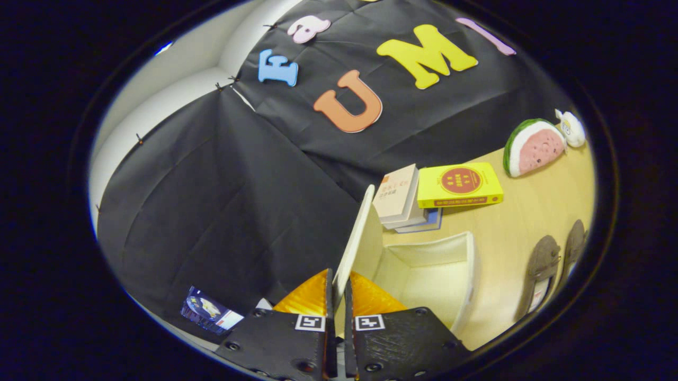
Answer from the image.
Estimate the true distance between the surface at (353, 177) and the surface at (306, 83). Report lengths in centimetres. 71 centimetres
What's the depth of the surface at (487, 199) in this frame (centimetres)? 36 centimetres
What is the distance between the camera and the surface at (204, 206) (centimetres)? 69 centimetres
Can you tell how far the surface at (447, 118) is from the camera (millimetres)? 564 millimetres
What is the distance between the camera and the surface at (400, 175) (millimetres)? 664 millimetres
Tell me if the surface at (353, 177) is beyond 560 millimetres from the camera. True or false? True
